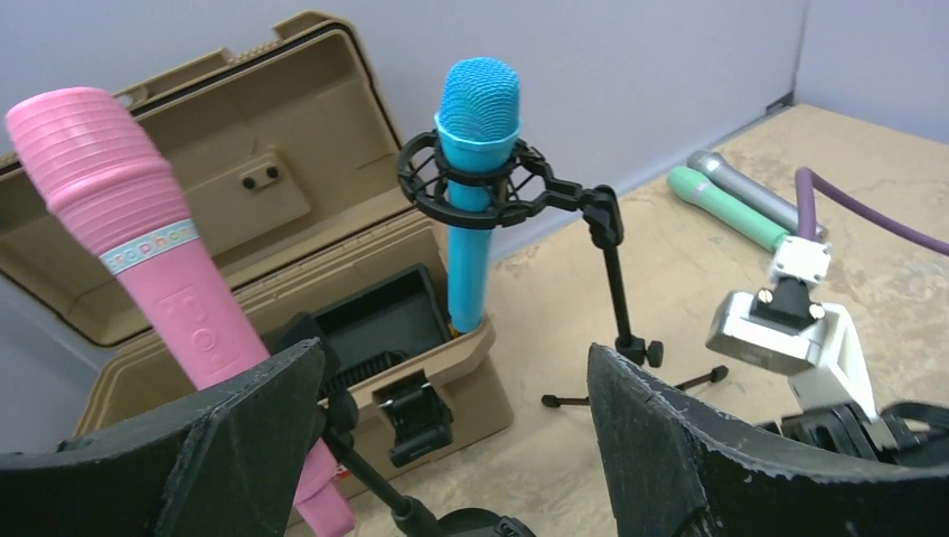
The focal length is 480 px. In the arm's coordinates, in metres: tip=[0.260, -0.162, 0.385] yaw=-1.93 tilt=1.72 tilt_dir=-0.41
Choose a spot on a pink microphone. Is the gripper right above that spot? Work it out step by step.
Pink microphone: at (146, 257)
Spot straight below the gripper: below the image
Offset right in the image: about -0.123 m
Offset up in the image: about 0.054 m
Image right, in the arm's axes = (cos(yaw), sin(yaw)) = (cos(-1.93), sin(-1.93)) = (-0.352, -0.936)
Image up, in the arm's axes = (-sin(yaw), cos(yaw)) = (0.936, -0.352)
Move = offset right * image right + offset up * image up = -0.123 * (-0.352, -0.936) + 0.054 * (0.936, -0.352) = (0.094, 0.096) m
New position = tip + move = (0.260, -0.162) + (0.094, 0.096) = (0.354, -0.066) m
Length of the move = sqrt(0.094^2 + 0.096^2) = 0.134 m
Lined up (within 0.02 m)? 0.134 >= 0.02, so no
